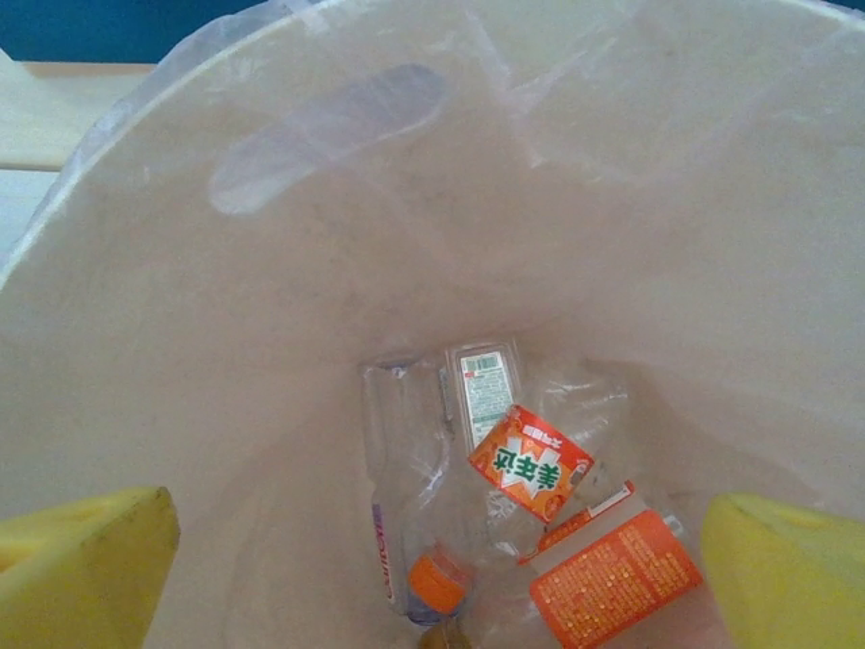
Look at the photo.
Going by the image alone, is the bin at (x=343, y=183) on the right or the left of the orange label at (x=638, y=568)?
left
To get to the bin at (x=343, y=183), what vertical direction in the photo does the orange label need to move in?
up
